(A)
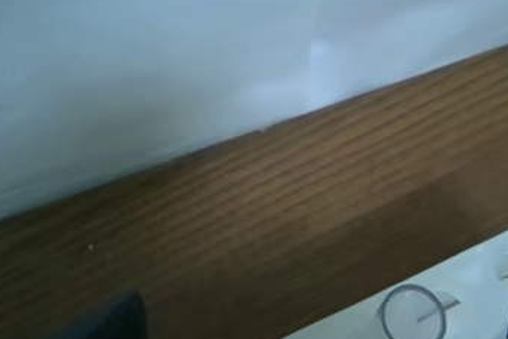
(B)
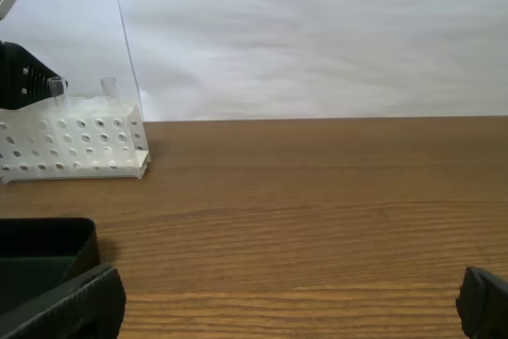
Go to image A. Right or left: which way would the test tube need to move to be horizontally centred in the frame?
Left
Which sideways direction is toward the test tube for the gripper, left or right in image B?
Left
